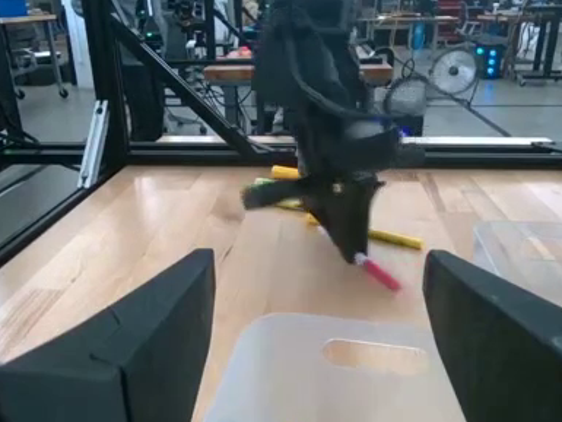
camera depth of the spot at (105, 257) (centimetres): 50.7
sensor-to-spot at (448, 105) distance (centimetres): 369.6
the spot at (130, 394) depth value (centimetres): 6.0
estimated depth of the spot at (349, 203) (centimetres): 45.6
